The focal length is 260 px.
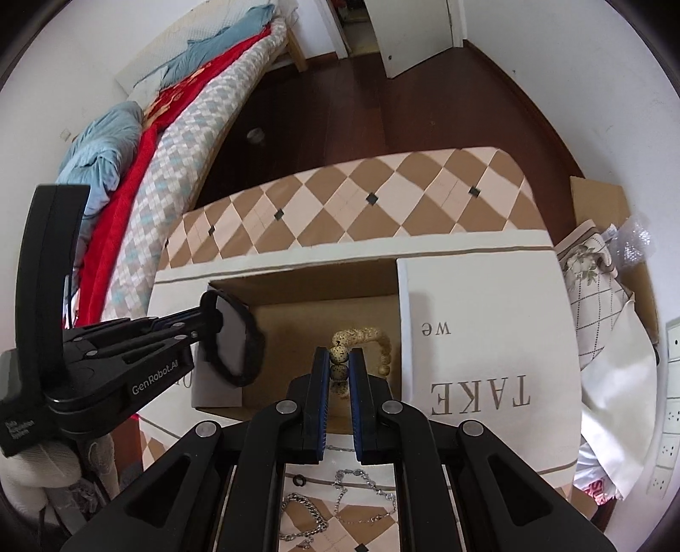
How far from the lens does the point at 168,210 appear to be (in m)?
0.465

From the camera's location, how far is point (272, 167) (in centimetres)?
106.3

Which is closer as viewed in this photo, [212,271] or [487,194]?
[487,194]

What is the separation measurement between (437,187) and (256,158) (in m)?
1.135

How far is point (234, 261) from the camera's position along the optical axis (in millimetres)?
321

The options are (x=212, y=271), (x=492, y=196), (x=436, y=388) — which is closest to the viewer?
(x=436, y=388)

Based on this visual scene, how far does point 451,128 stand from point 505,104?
419 mm

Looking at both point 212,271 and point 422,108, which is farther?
point 422,108

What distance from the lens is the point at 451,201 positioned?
26.0 cm

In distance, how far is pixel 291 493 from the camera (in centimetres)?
20.3

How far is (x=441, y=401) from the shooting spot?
0.656 ft

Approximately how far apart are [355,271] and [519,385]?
0.181 meters

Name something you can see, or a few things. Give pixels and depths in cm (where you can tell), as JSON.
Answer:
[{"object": "tan bead bracelet", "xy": [376, 336]}, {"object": "black band", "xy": [238, 340]}, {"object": "open cardboard box", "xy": [403, 309], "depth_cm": 16.9}]

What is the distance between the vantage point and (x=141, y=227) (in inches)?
17.17

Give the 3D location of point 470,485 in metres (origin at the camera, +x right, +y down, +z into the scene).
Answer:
(0.032, 0.047, 0.044)

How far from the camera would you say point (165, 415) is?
0.909 feet

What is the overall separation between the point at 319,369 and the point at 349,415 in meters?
0.141

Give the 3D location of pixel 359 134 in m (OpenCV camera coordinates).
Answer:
(0.090, -0.656, 0.979)
